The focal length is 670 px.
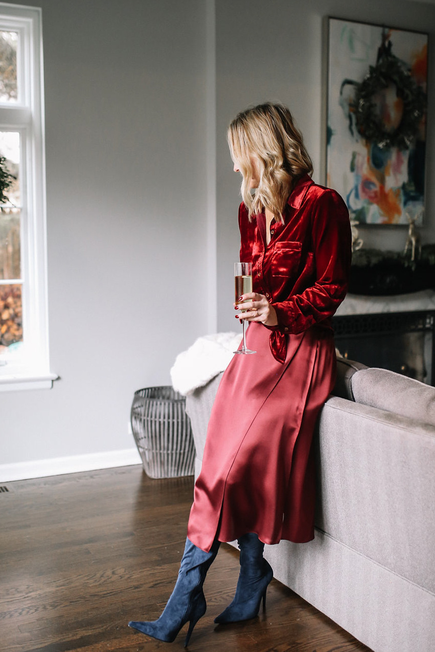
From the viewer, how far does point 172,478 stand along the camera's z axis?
3605 mm

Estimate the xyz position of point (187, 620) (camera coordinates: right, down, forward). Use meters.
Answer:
(-0.09, 0.88, 2.03)

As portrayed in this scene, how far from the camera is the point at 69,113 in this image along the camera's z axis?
357cm

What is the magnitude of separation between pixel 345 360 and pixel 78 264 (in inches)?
72.1

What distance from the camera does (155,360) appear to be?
3900mm

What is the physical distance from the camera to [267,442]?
2.02 metres

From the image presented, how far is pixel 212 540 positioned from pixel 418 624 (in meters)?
0.60

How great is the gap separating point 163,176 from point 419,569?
2666mm

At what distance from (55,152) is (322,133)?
1657 millimetres

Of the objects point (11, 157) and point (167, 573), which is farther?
point (11, 157)

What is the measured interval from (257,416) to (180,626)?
0.67 m

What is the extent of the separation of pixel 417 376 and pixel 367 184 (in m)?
1.39

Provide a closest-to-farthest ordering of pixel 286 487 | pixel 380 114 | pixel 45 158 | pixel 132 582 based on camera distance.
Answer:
pixel 286 487, pixel 132 582, pixel 45 158, pixel 380 114

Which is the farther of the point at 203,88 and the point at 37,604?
the point at 203,88

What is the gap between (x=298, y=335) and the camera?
2.10 m

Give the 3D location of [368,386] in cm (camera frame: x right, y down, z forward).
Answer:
(48, 19, 214)

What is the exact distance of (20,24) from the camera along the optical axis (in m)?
3.52

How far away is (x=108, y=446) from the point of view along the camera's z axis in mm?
3822

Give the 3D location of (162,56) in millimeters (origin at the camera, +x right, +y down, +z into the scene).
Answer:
(-313, -1525, 3759)

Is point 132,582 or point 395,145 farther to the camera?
point 395,145

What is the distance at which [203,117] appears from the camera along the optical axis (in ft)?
12.8

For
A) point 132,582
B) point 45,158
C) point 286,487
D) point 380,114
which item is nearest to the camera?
point 286,487

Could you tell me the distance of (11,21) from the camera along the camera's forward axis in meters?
3.50
